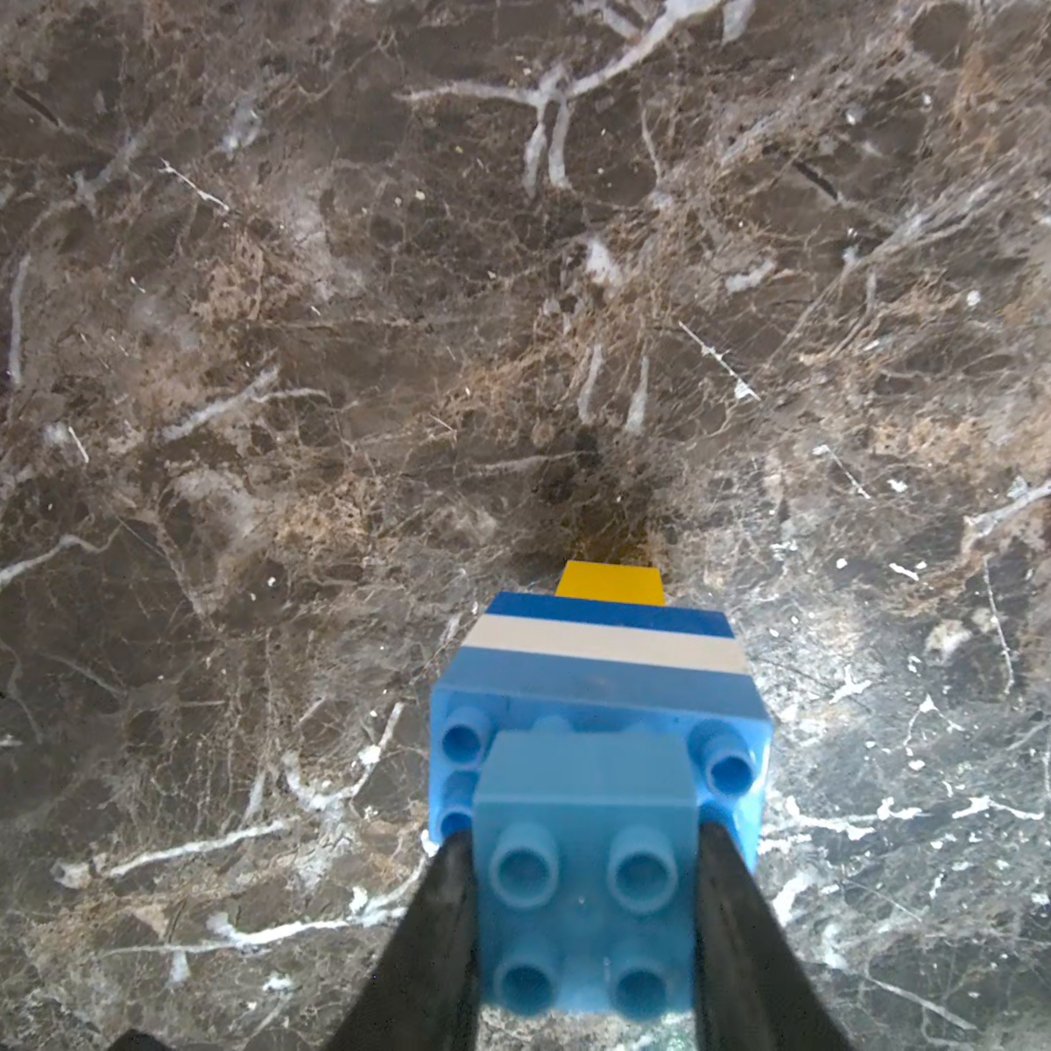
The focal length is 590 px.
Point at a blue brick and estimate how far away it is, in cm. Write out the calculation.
Location: (581, 800)
Edges: (476, 875), (694, 875)
Size in the image = 694 − 476 = 218 px
True size ≈ 3.1 cm
Distance from the camera = focal length × true size ÷ size in the image = 590 × 3.1 ÷ 218 = 8.4 cm
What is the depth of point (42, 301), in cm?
20.0
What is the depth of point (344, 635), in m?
0.214
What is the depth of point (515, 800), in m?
0.083
